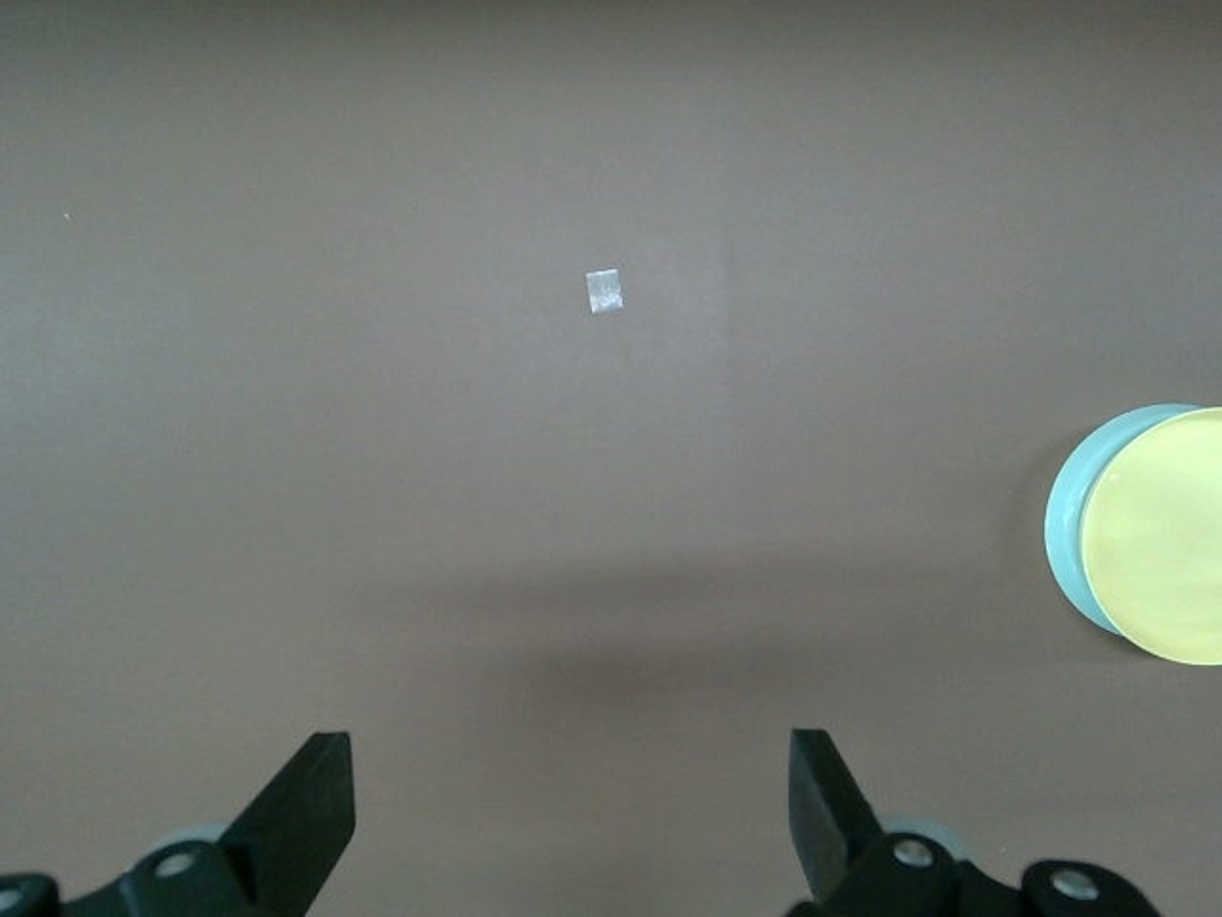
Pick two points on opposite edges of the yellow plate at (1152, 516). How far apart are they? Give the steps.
Real size ~ 15.7 cm
Edge pixels: (1151, 430), (1151, 650)
Size in the image = 650 - 430 = 220 px
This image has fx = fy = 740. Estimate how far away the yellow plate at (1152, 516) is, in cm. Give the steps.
Distance from the camera = focal length * real size / size in the image = 740 * 15.7 / 220 = 52.8 cm
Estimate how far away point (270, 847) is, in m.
0.12
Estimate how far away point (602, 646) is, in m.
0.58
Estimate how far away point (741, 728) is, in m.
0.58
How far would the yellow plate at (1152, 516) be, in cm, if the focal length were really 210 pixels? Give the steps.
Distance from the camera = focal length * real size / size in the image = 210 * 15.7 / 220 = 15.0 cm
